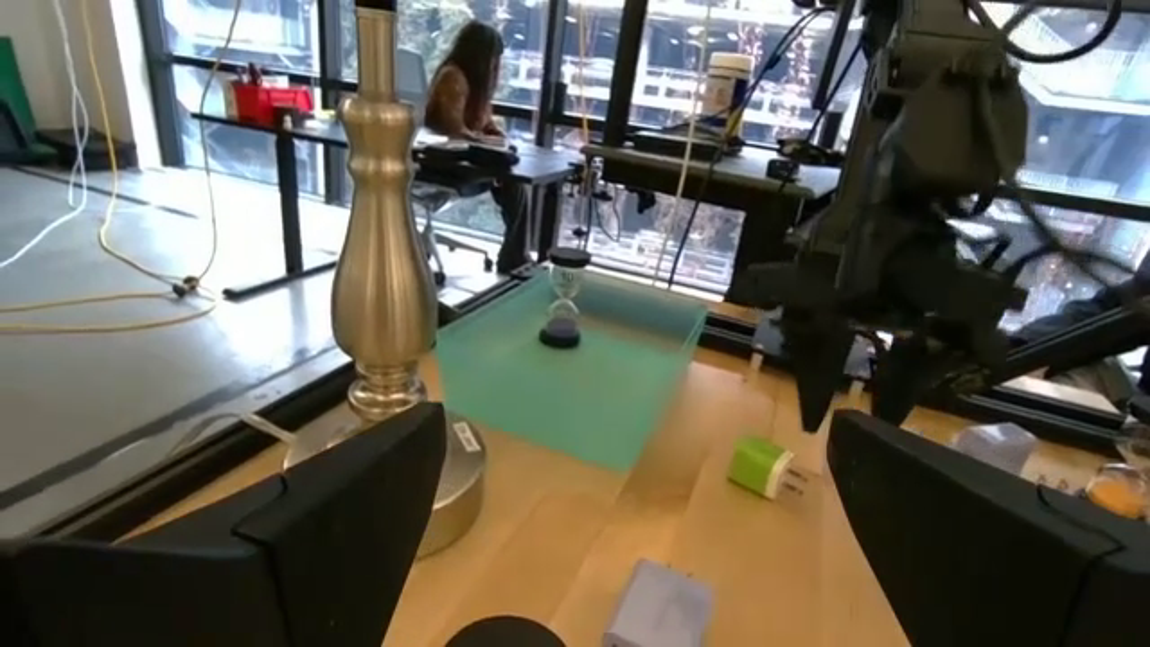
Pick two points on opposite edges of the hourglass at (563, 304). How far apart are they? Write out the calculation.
Actual size ≈ 10.8 cm
Endpoints: (558, 348), (570, 248)
Apparent size = sqrt((570 - 558)^2 + (348 - 248)^2) = 101 px
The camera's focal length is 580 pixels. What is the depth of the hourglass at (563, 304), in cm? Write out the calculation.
Depth = focal length * actual size / apparent size = 580 * 10.8 / 101 = 62.0 cm
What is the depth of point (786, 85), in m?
2.48
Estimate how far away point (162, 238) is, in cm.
318.4
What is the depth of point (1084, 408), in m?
0.61
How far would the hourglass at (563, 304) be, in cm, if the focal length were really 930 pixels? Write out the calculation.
Depth = focal length * actual size / apparent size = 930 * 10.8 / 101 = 99.4 cm
